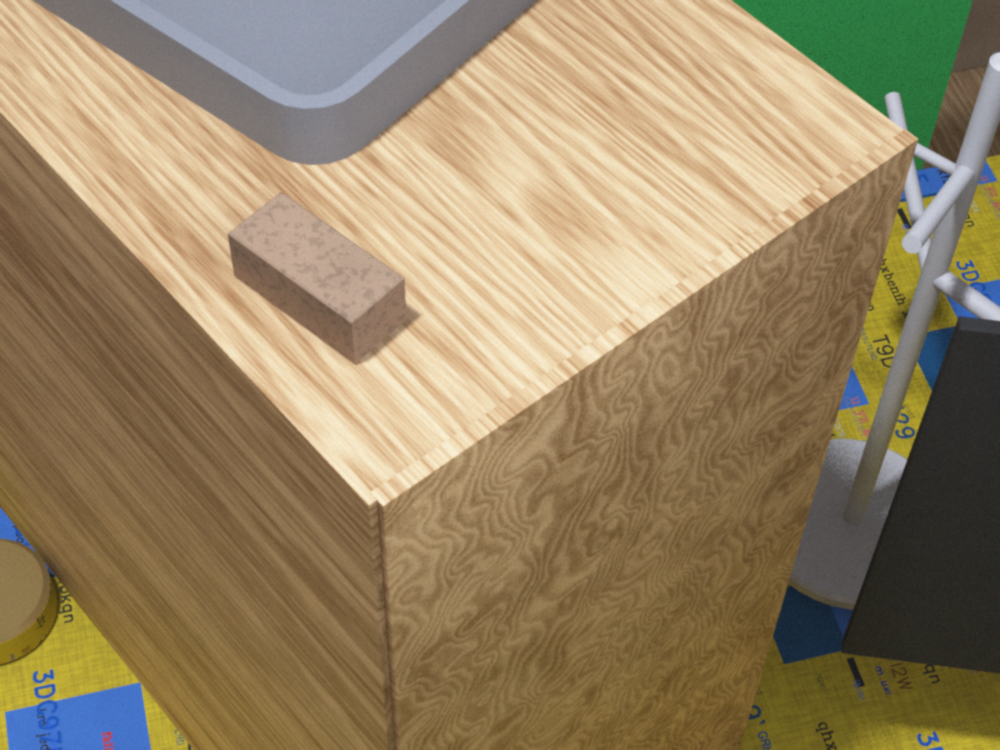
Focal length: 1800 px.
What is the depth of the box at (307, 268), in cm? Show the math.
True size ≈ 6.8 cm
Edge pixels: (243, 221), (392, 330)
Size in pixels = √((392 - 243)² + (330 - 221)²) = 185 px
Depth = focal length × true size / size in pixels = 1800 × 6.8 / 185 = 66.2 cm
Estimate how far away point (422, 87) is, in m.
0.738
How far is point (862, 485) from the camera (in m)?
1.257
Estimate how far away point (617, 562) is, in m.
0.815
